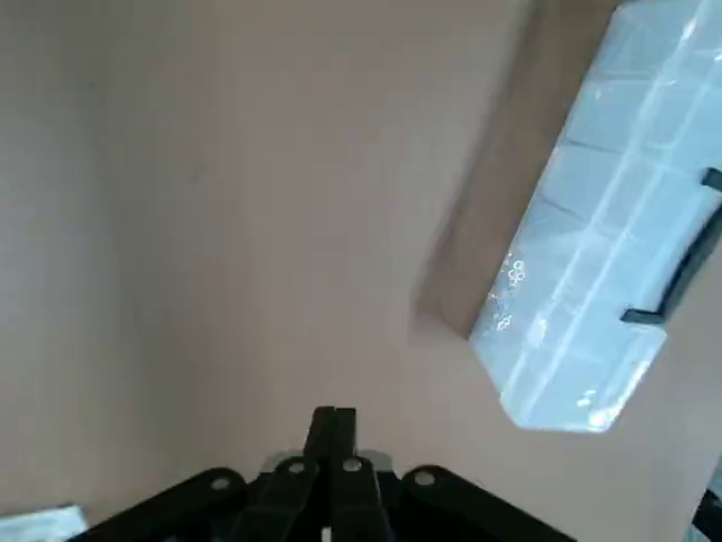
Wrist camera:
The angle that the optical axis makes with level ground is 64 degrees.
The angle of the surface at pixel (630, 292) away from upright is 86 degrees.
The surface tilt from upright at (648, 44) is 4 degrees.
